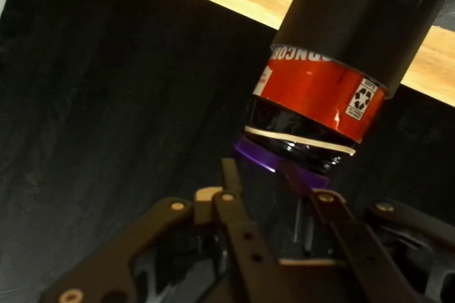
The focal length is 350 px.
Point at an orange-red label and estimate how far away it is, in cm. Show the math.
Pixel: (305, 82)
Endpoints: (267, 64), (375, 114)
Size in pixels = sqrt((375 - 267)^2 + (114 - 64)^2) = 119 px
Physical size ≈ 6.7 cm
Depth = focal length * physical size / size in pixels = 350 * 6.7 / 119 = 19.7 cm
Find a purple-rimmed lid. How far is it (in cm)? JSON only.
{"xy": [263, 157], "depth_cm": 19.9}
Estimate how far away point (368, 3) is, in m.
0.178
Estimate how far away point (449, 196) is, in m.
0.597
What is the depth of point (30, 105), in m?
0.756
